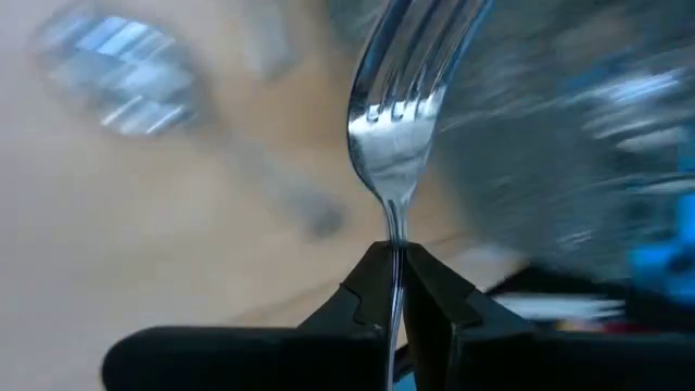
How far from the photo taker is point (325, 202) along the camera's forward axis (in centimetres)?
25.5

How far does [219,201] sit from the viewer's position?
0.198 m

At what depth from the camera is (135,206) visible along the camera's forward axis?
0.168m

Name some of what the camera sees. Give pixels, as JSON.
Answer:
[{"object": "silver fork", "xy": [396, 129]}]

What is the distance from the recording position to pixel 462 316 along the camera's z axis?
62 millimetres

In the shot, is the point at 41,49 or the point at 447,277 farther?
the point at 41,49

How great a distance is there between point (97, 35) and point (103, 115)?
0.034m

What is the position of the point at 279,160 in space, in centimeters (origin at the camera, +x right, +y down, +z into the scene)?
(-4.5, -2.4, 22.3)

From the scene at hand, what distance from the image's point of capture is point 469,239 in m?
0.388

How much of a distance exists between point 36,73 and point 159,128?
4.8 centimetres

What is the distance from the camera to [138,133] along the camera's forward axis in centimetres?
16.4

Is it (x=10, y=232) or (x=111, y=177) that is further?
(x=111, y=177)

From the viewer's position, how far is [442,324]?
0.199ft

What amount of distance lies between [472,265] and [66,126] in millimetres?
378

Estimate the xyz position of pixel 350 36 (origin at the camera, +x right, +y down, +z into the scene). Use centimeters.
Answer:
(0.0, -11.2, 24.1)

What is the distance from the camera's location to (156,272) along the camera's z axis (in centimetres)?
17.8

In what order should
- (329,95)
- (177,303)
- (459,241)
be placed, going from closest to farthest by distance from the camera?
(177,303)
(329,95)
(459,241)

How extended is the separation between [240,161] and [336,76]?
9.4 centimetres
